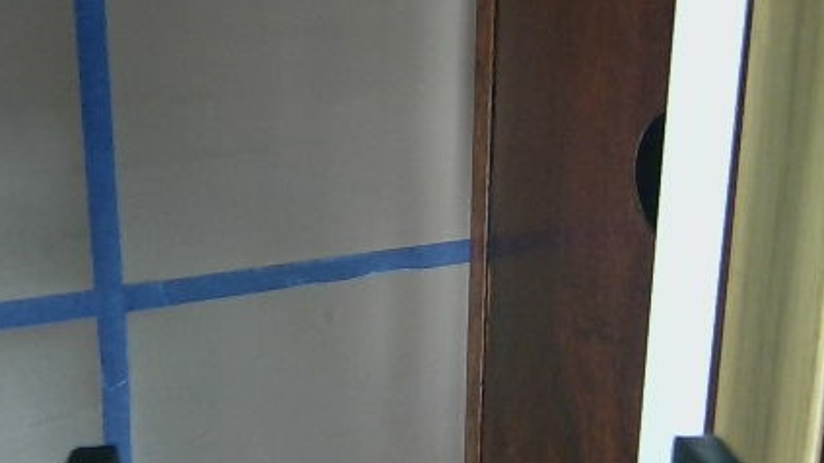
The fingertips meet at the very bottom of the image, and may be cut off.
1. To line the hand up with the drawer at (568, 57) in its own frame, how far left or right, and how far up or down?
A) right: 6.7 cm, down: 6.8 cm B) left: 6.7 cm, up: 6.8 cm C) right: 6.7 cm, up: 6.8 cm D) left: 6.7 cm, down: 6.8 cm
C) right: 6.7 cm, up: 6.8 cm
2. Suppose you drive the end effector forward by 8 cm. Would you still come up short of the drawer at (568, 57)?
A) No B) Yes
B) Yes
